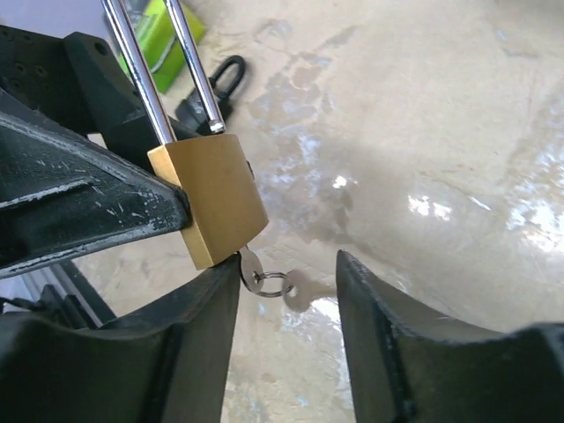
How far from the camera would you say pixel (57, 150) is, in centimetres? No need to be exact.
12 centimetres
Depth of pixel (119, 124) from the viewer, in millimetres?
185 millimetres
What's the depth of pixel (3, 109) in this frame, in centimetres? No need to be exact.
11 centimetres
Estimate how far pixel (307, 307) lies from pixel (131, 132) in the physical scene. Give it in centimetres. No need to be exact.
16 centimetres
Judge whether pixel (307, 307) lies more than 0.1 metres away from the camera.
yes
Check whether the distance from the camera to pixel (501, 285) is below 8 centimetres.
no
